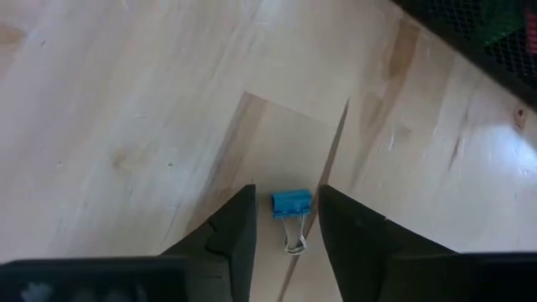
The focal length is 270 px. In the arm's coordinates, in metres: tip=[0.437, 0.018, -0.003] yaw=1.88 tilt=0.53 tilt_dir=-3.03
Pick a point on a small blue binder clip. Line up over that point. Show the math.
Small blue binder clip: pixel (291, 204)
Going straight down, the gripper lands at: (293, 195)
Offset right in the image ~ -0.001 m
Offset up in the image ~ -0.004 m
Image right, in the arm's axes = (cos(yaw), sin(yaw)) = (cos(1.88), sin(1.88)) = (-0.304, 0.953)
Image up, in the arm's axes = (-sin(yaw), cos(yaw)) = (-0.953, -0.304)
Move = offset right * image right + offset up * image up = -0.001 * (-0.304, 0.953) + (-0.004) * (-0.953, -0.304) = (0.004, 0.000) m
Target = tip + move = (0.437, 0.018) + (0.004, 0.000) = (0.441, 0.018) m
Length of the move = sqrt(0.004**2 + 0.000**2) = 0.004 m
Lined up to begin with (within 0.02 m)? 0.004 < 0.02, so yes
